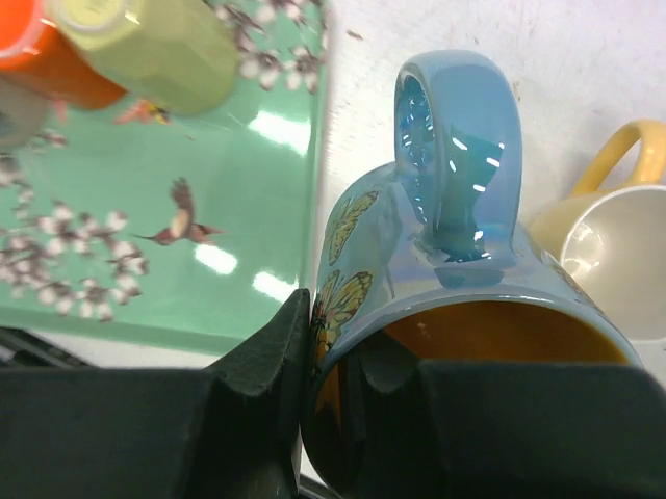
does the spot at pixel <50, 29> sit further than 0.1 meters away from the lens yes
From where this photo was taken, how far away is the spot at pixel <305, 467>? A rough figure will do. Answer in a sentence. The z-distance from the camera to the spot at pixel <305, 467> is 0.34 meters.
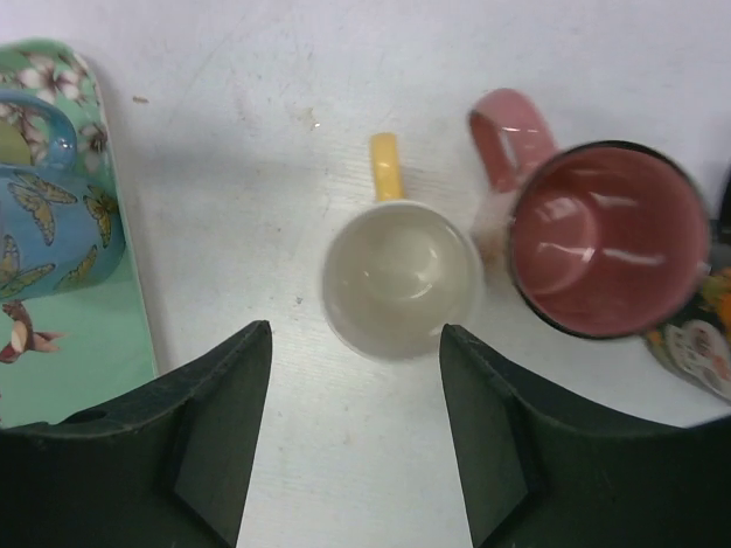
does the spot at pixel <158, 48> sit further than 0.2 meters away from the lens yes
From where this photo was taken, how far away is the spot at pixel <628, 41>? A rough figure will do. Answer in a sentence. The z-distance from the camera to the spot at pixel <628, 41> is 0.29 meters.
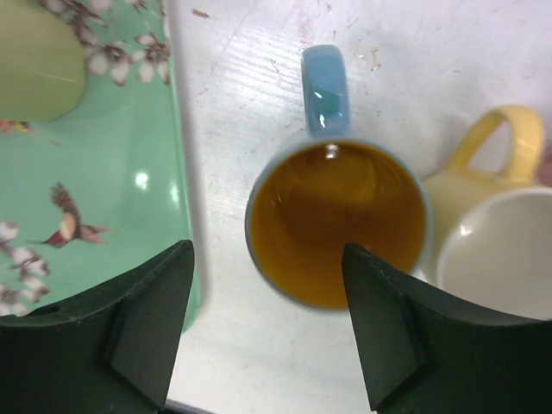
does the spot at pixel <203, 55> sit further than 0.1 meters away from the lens yes
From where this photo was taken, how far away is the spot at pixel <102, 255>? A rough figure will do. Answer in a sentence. The z-distance from the camera to the spot at pixel <102, 255> is 0.29 meters.
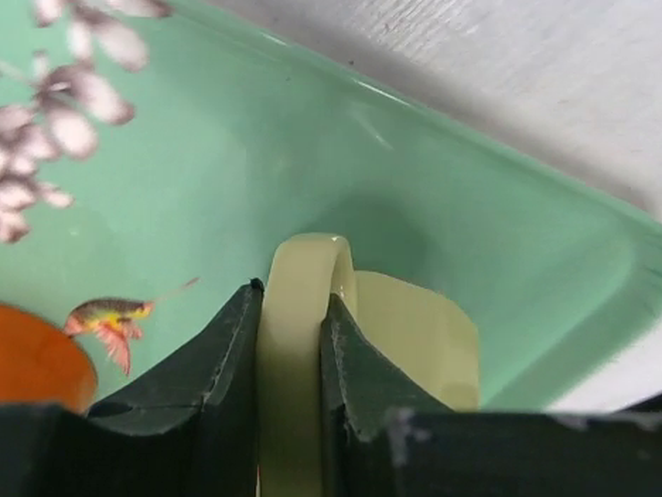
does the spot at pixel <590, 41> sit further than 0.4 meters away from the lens no
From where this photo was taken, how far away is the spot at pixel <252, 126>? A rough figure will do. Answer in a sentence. The z-distance from the camera to the spot at pixel <252, 126> is 0.18 meters.
